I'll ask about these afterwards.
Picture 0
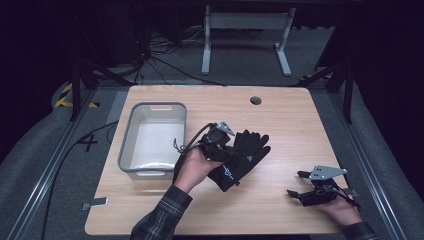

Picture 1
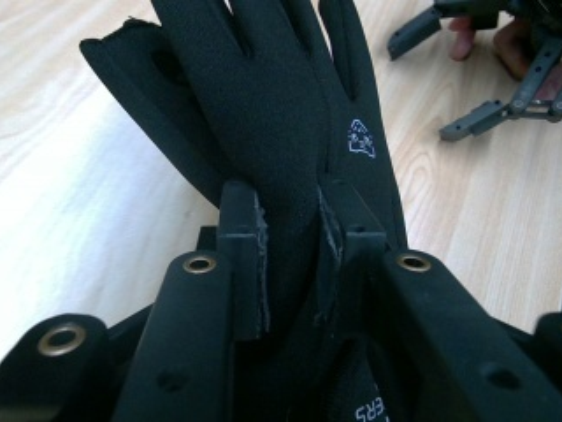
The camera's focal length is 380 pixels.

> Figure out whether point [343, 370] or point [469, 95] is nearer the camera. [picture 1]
Point [343, 370].
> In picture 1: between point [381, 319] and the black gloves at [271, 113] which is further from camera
The black gloves at [271, 113].
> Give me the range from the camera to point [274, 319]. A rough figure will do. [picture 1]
10 centimeters.
